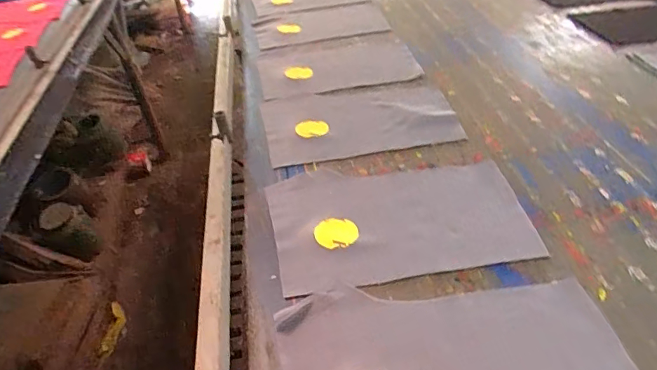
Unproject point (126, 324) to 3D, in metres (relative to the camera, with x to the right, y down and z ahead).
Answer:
(-0.709, 0.489, 1.558)

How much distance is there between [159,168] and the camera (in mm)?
2233

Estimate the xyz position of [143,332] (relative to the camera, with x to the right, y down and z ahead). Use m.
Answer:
(-0.659, 0.526, 1.583)

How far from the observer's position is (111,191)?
1971 mm

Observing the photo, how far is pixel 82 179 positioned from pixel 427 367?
1.878 meters

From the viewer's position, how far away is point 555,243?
23.20 inches

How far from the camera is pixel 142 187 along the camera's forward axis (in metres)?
2.076

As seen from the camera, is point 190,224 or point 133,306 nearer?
point 133,306

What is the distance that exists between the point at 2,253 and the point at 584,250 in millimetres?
1835

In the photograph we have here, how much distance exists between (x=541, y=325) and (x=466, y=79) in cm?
58.0

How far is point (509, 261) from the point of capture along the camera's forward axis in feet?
1.871

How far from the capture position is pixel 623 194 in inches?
25.53

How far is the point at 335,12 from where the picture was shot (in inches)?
49.87

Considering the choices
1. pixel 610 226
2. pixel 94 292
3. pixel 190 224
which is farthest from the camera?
pixel 190 224

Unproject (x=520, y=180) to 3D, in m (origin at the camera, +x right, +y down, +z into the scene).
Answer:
(0.297, -0.007, 0.689)

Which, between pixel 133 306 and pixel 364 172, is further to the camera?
pixel 133 306

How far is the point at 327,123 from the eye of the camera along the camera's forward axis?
0.841 metres

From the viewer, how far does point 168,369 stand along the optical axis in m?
1.505

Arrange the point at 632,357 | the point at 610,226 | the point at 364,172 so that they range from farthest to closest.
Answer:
the point at 364,172, the point at 610,226, the point at 632,357

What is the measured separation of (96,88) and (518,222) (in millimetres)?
2424

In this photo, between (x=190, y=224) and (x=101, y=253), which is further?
(x=190, y=224)

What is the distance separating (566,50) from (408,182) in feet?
1.906

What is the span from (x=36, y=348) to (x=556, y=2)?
1.794 meters
